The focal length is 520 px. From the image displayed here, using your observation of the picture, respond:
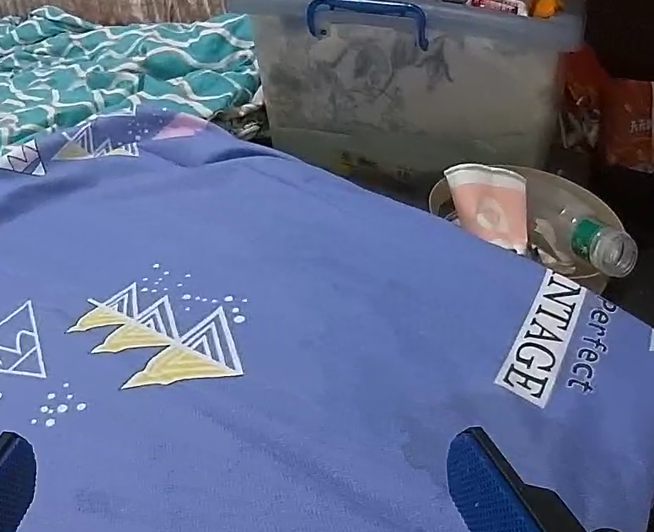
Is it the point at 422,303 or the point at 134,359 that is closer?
the point at 134,359

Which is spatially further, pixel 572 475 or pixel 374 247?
pixel 374 247

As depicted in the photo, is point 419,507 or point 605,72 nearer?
point 419,507

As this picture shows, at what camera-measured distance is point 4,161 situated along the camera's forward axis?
57.9 centimetres

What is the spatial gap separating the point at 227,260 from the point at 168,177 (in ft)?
0.60

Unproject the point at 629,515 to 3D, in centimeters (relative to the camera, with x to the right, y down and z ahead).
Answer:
(17.4, 13.1, 22.8)

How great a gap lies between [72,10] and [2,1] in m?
0.53

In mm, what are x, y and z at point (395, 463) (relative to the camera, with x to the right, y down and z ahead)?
(39, 103, 260)

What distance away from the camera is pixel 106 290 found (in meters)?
0.39

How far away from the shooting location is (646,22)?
1.06 metres

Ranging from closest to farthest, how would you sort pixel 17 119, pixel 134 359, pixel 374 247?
pixel 134 359 < pixel 374 247 < pixel 17 119

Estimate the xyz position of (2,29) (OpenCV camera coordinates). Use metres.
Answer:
(-1.180, -0.928, 1.532)

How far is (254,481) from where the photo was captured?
0.822 ft

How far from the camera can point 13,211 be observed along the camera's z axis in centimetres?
50.5

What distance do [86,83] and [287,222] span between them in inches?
30.76

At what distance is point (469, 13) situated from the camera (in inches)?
19.82

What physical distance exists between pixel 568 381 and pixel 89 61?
1138 millimetres

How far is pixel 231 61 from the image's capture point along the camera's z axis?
885mm

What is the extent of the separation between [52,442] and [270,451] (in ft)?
0.43

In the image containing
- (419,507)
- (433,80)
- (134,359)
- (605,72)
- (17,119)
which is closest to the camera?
(419,507)

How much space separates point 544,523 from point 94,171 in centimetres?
59.6

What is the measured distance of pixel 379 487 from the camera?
24.8 centimetres

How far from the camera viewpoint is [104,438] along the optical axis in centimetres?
26.9
